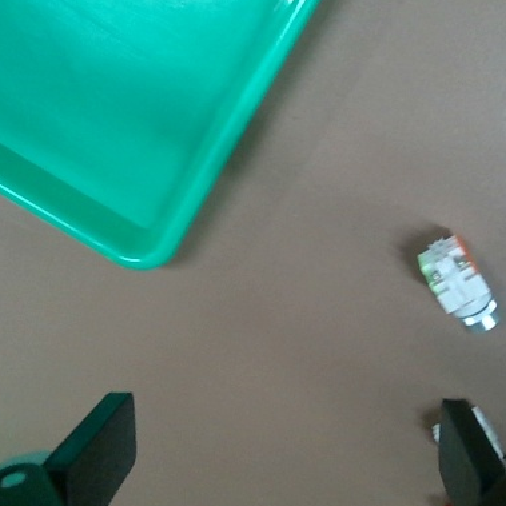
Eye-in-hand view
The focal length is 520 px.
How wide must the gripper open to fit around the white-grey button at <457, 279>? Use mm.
31 mm.

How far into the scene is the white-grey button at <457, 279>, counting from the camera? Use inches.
12.7 in.

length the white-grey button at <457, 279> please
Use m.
0.068 m.

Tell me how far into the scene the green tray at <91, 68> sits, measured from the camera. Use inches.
12.9 in.

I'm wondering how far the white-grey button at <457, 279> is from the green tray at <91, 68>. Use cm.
26.7 cm.

